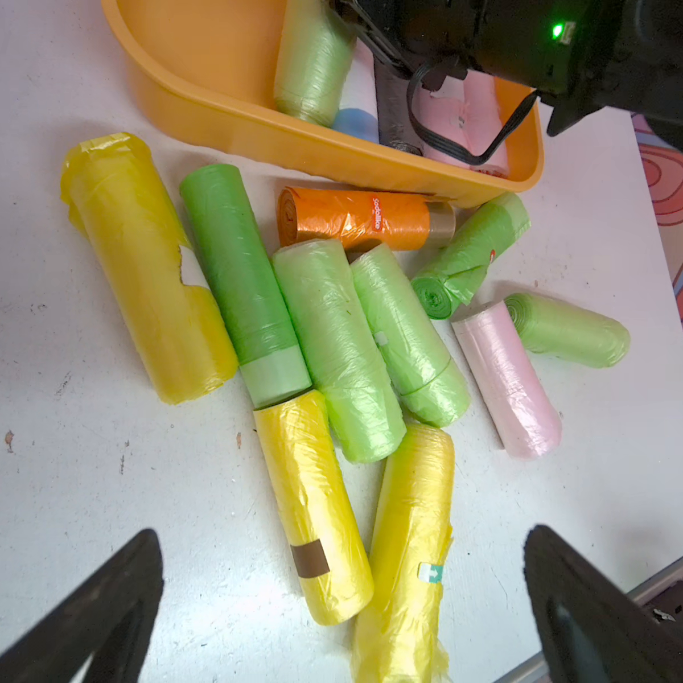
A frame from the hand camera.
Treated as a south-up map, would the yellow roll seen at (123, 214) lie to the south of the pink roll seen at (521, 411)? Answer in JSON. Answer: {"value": "yes"}
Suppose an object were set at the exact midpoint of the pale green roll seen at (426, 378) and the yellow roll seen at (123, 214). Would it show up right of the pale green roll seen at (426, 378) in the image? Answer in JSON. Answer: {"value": "no"}
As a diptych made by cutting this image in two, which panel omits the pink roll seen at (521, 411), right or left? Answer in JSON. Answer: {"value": "left"}
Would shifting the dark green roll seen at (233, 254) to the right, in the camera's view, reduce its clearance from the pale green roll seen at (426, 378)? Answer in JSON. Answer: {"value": "yes"}
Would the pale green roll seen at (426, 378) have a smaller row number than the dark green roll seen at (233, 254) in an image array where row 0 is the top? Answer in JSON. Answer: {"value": "no"}
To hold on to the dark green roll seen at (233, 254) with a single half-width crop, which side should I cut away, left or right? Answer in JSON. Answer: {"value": "right"}
